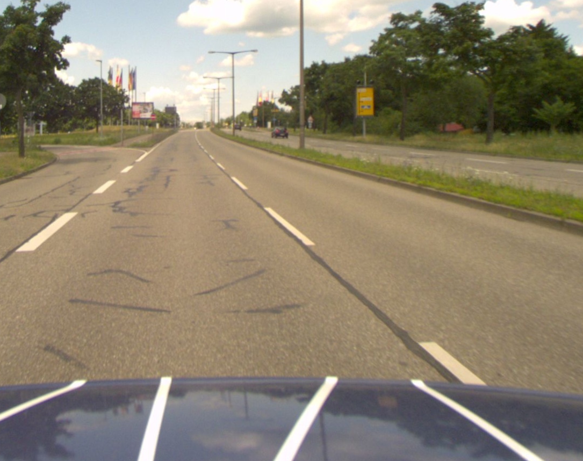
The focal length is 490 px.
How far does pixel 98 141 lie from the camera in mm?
45588

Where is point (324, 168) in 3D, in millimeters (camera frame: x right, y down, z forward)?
(996, -2206, 18089)

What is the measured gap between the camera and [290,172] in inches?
706

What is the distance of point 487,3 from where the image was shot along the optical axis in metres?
30.1

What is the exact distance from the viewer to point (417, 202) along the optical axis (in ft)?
37.1

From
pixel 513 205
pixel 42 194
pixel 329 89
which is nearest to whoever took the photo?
pixel 513 205

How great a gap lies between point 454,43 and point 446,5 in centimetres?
235

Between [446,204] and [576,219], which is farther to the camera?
[446,204]

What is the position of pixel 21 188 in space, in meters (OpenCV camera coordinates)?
(-8.26, -1.11, 13.62)

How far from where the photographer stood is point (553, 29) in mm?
76328

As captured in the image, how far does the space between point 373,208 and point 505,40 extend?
2368 cm

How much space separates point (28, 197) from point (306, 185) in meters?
7.54

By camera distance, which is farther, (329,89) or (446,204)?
(329,89)

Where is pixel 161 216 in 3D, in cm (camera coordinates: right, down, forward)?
(-251, -23, 923)

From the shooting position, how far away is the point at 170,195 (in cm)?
1198

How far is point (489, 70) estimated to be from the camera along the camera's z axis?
3369 centimetres

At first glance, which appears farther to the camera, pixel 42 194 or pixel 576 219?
pixel 42 194

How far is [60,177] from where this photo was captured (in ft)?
55.1

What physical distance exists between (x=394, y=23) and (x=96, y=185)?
119 ft

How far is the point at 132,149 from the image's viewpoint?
113ft

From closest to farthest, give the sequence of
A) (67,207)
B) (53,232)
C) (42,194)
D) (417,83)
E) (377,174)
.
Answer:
(53,232)
(67,207)
(42,194)
(377,174)
(417,83)

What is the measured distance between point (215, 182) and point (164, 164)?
25.1 feet

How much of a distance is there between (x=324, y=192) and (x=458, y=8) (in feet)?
78.0
